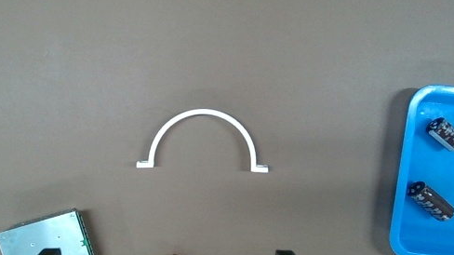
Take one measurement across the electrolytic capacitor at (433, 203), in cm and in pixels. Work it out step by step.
Actual size ≈ 7.2 cm
Edge pixels: (411, 184), (450, 217)
Size in pixels = √((450 - 411)² + (217 - 184)²) = 51 px
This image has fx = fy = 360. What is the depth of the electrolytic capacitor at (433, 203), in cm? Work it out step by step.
Distance from the camera = focal length × actual size / size in pixels = 360 × 7.2 / 51 = 50.8 cm
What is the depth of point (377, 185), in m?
0.562
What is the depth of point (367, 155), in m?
0.559
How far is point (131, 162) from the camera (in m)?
0.568
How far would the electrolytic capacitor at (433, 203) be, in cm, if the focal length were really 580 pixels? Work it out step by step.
Distance from the camera = focal length × actual size / size in pixels = 580 × 7.2 / 51 = 81.9 cm
